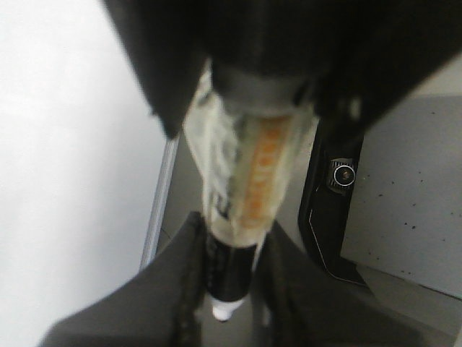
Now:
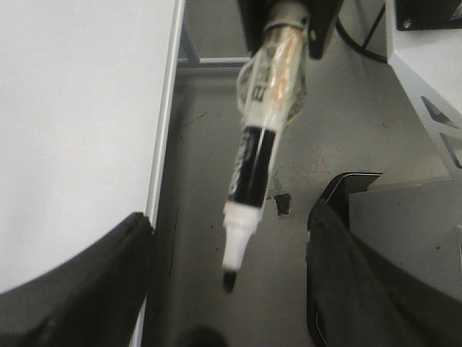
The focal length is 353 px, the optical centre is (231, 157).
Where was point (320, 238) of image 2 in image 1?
on the gripper
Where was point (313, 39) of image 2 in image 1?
moved
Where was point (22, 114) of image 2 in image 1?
out of view
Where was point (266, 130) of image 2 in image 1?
moved
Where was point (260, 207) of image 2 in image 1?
moved
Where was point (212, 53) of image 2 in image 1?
out of view
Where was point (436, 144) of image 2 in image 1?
out of view
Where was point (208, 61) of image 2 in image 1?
out of view
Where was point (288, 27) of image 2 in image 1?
moved
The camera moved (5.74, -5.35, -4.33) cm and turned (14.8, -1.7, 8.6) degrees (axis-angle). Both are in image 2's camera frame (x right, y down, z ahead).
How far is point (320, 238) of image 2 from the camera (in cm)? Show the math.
Match in image 1: it moves with the camera, so can't triangulate
Depth by eye ≈ 10.7 cm
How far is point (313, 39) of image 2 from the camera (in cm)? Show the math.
Match in image 1: it moved, so can't triangulate
Depth by eye ≈ 13.6 cm
